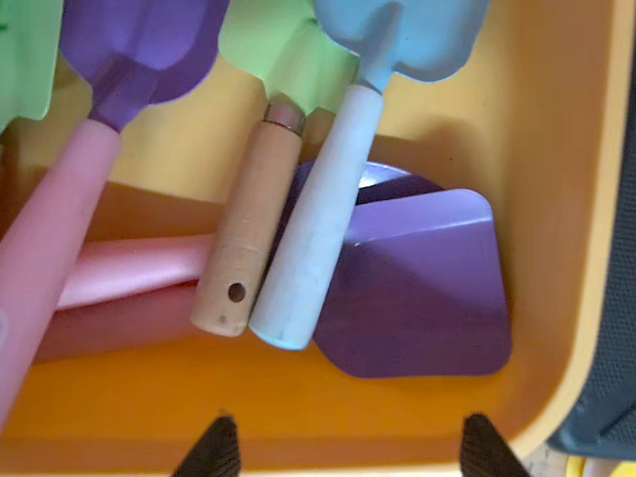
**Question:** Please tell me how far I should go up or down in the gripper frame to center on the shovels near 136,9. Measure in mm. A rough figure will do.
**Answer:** up: 72 mm

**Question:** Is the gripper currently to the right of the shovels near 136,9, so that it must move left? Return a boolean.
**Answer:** true

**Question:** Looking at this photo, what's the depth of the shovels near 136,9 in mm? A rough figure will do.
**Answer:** about 175 mm

